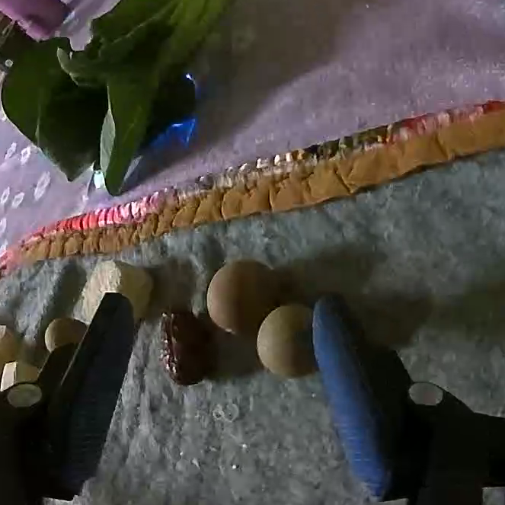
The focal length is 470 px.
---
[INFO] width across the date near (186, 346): 19 mm
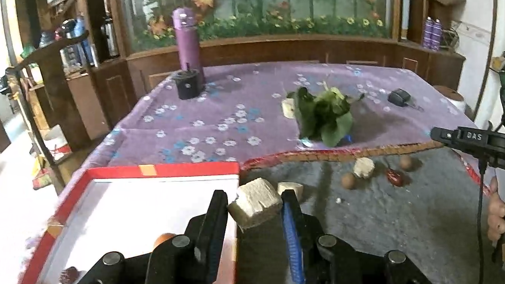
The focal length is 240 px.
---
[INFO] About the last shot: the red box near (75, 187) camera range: 280 mm
